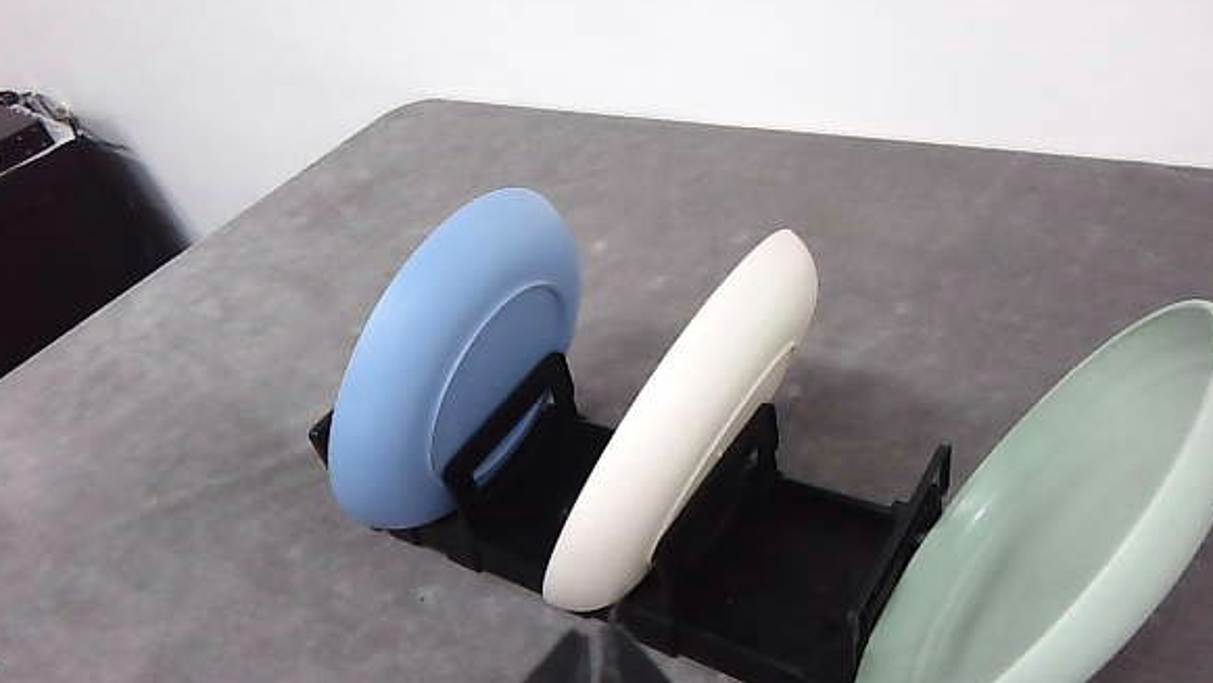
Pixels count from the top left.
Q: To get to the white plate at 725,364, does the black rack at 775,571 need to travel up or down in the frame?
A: up
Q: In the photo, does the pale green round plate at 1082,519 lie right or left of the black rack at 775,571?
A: right
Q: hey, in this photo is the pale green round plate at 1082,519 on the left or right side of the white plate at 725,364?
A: right
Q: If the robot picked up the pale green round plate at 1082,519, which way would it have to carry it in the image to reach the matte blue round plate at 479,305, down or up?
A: up
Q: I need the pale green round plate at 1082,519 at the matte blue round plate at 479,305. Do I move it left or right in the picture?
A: left
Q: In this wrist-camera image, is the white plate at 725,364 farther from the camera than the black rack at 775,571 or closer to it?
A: closer
